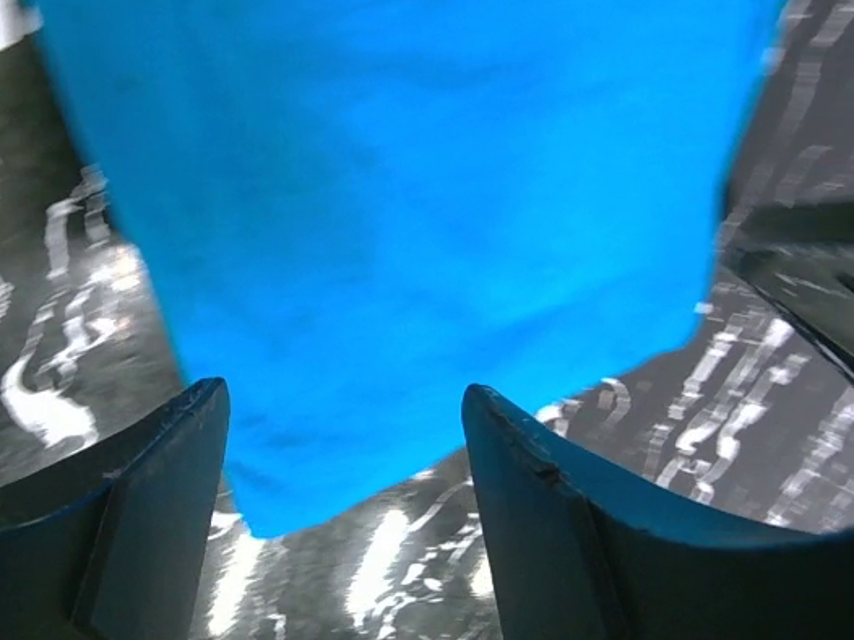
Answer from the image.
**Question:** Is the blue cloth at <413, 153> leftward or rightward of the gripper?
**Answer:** Right.

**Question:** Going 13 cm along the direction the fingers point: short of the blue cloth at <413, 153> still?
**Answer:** No.

